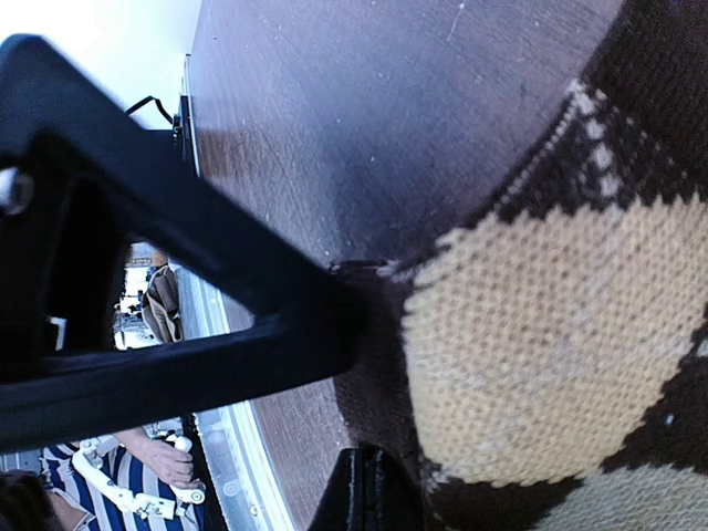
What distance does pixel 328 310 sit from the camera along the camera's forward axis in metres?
0.070

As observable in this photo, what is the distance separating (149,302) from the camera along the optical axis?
60.9cm

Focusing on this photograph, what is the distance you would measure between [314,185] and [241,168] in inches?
3.86

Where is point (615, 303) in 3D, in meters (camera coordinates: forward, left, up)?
(0.044, -0.036, -0.006)

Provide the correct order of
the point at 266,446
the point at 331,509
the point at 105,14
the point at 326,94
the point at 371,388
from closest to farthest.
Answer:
the point at 331,509 → the point at 371,388 → the point at 326,94 → the point at 266,446 → the point at 105,14

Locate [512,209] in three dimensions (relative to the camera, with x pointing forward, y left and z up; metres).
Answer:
(0.055, -0.024, 0.008)

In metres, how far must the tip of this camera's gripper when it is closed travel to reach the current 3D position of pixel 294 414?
0.075

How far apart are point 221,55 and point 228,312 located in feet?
0.661

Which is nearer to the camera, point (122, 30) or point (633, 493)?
point (633, 493)

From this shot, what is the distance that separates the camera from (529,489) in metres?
0.056

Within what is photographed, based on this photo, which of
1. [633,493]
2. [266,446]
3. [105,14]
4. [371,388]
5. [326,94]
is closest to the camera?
[633,493]

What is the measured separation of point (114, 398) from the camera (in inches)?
1.75

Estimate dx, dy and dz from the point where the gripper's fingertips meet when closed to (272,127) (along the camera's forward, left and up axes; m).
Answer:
(0.062, 0.040, 0.114)

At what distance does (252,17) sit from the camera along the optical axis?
18.3cm

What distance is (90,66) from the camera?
0.432 meters

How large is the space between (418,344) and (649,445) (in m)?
0.043

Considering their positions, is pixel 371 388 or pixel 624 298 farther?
pixel 371 388

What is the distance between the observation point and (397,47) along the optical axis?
0.079m

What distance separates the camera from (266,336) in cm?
6.1

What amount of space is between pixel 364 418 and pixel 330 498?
0.092 ft

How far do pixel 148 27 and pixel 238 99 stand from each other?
1.395ft

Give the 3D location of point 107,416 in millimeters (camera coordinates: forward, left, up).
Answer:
(44, 37, -23)

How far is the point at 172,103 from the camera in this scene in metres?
0.569

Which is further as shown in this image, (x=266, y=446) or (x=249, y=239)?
(x=266, y=446)

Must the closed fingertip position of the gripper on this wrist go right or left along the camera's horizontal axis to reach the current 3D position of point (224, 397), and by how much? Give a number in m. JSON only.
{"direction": "left", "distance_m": 0.024}

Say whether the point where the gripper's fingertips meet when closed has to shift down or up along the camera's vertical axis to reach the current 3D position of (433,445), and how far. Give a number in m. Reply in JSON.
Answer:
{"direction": "up", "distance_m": 0.019}
